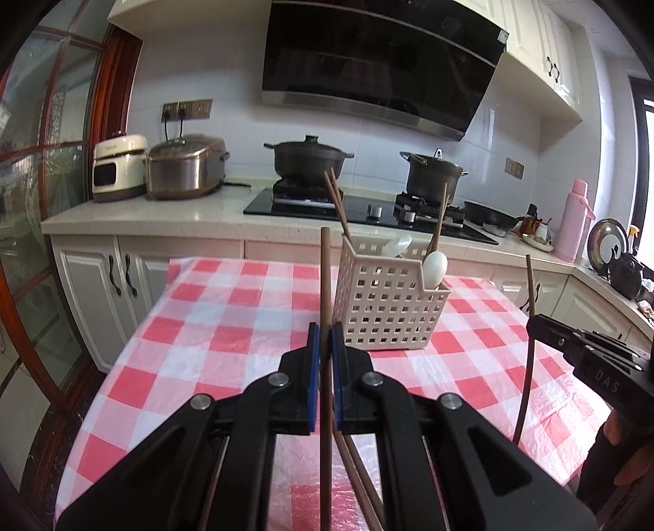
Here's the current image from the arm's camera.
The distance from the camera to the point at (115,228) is 0.481 m.
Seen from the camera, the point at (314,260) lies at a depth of 0.595 m.
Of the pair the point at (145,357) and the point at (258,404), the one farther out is the point at (145,357).
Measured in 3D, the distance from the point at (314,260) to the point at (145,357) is 0.421 m.
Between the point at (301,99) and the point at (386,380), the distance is 1.044 m.
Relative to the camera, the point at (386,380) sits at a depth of 0.074 m.
